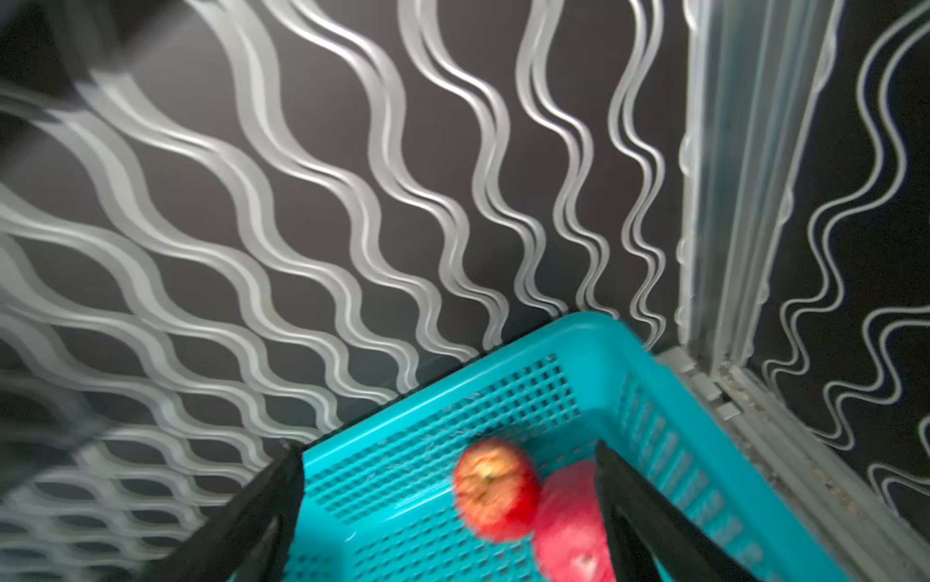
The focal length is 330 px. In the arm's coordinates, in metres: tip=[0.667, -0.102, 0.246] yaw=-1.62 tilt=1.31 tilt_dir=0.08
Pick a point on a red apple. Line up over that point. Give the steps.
Red apple: at (495, 481)
Where the gripper would land: (567, 571)
Gap right in the picture ≈ -0.040 m
Gap up in the picture ≈ 0.050 m
Picture right, in the arm's axes = (cos(yaw), sin(yaw)) = (cos(-1.62), sin(-1.62)) = (-0.049, -0.999)
Picture up, in the arm's axes = (-sin(yaw), cos(yaw)) = (0.999, -0.049)
Move = gap right × picture right + gap up × picture up = -0.040 × (-0.049, -0.999) + 0.050 × (0.999, -0.049) = (0.052, 0.038) m
Goal = tip + move = (0.667, -0.102) + (0.052, 0.038) = (0.719, -0.064) m
Distance to move = √(0.052² + 0.038²) = 0.064 m
Lined up to begin with (within 0.02 m)? 0.064 ≥ 0.02, so no
